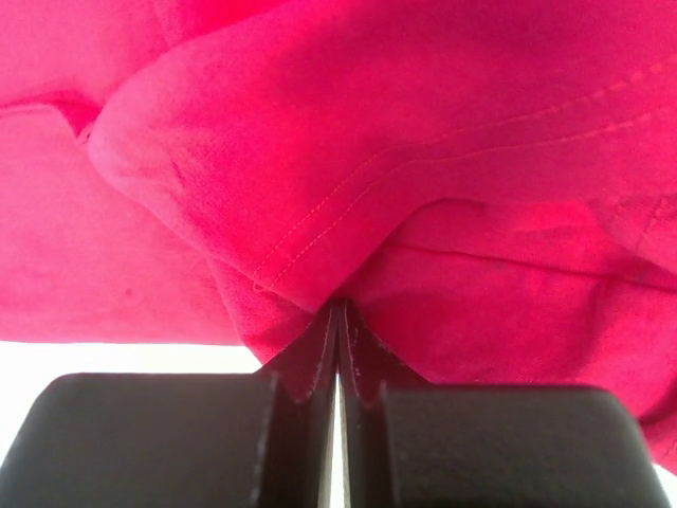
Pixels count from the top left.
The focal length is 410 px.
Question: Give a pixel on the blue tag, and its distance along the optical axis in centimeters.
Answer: I don't see any blue tag in this image.

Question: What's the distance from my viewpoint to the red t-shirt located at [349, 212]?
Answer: 13.9 centimetres from the camera.

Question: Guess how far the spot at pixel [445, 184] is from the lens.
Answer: That's 13.7 centimetres.

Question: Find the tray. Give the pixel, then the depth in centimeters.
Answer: I can't spot any tray.

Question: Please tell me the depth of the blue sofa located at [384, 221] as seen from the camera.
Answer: I don't see the blue sofa anywhere in the frame.

